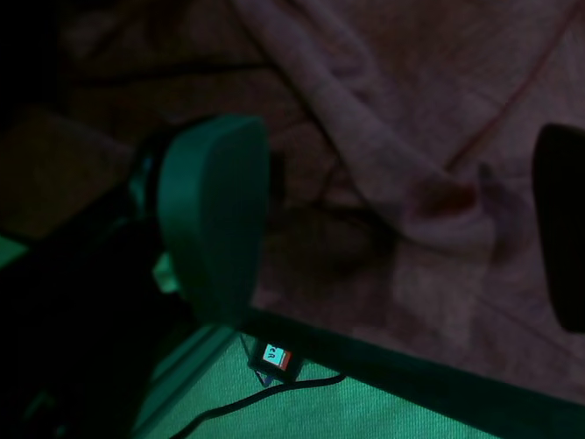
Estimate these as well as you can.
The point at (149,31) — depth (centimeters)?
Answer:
Approx. 16.3 cm.
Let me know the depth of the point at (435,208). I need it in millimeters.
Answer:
Approx. 148 mm.
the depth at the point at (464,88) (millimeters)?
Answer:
Approx. 140 mm.
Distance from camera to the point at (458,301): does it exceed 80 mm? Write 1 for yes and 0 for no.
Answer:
1
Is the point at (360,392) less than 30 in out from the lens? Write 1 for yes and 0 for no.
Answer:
0
